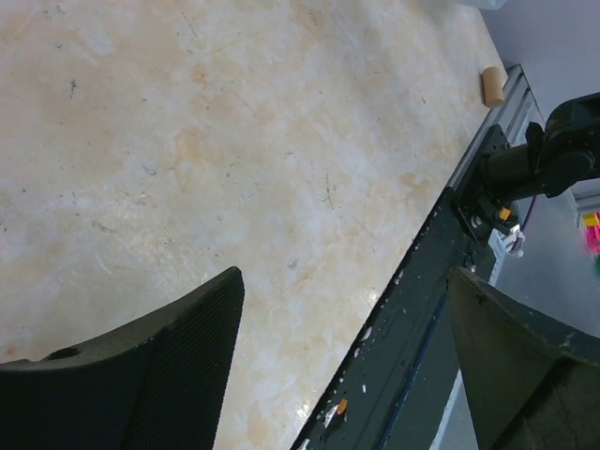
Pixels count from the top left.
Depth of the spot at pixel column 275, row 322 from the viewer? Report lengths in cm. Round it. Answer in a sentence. The distance from the camera to the spot at pixel column 275, row 322 is 26 centimeters.
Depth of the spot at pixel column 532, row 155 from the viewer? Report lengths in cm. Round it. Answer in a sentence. The distance from the camera to the spot at pixel column 532, row 155 is 42 centimeters.
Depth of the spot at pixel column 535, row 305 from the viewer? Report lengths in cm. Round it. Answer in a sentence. The distance from the camera to the spot at pixel column 535, row 305 is 52 centimeters.
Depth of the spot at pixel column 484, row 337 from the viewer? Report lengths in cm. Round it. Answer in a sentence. The distance from the camera to the spot at pixel column 484, row 337 is 10 centimeters.
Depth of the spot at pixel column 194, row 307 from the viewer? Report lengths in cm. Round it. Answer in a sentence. The distance from the camera to the spot at pixel column 194, row 307 is 11 centimeters.
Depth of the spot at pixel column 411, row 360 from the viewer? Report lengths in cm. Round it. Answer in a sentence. The distance from the camera to the spot at pixel column 411, row 360 is 33 centimeters.
